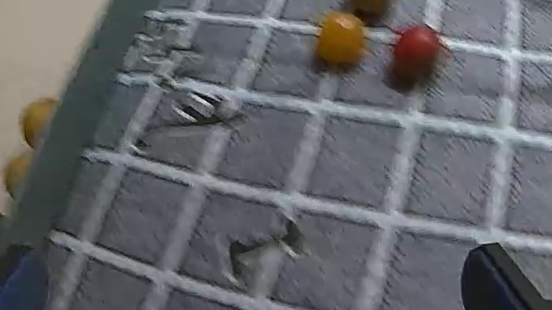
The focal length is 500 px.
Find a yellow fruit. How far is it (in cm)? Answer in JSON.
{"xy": [342, 37], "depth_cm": 20.5}
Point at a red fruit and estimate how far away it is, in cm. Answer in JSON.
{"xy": [418, 48], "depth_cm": 19.0}
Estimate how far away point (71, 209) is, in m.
0.207
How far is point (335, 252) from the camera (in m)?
0.174
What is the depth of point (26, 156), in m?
0.202
